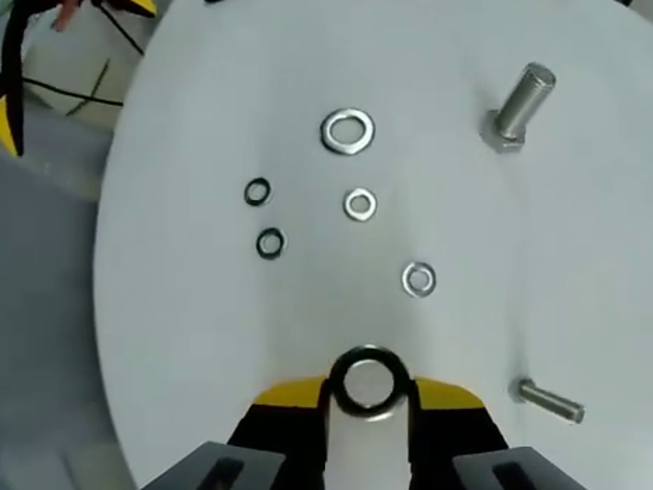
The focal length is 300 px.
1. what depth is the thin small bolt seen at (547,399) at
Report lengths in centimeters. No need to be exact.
The thin small bolt seen at (547,399) sits about 11cm away.
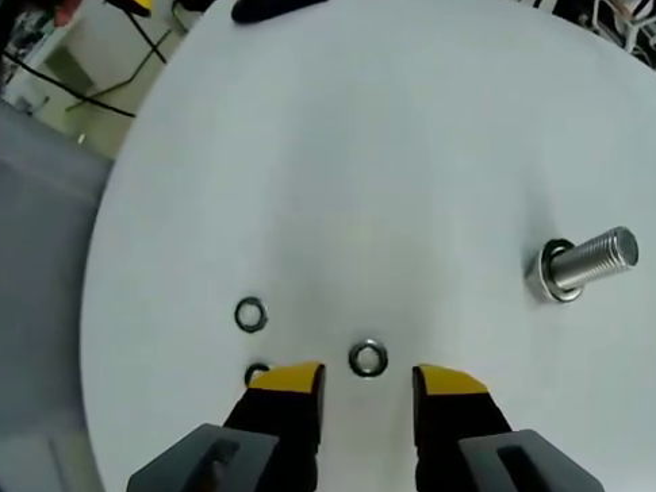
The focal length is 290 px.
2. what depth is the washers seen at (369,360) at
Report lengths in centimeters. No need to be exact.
The washers seen at (369,360) sits about 13cm away.
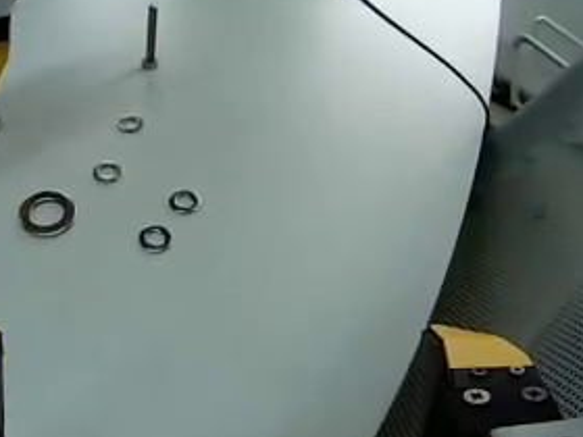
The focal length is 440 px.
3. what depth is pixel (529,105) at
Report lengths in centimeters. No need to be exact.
Pixel (529,105) sits about 40cm away.
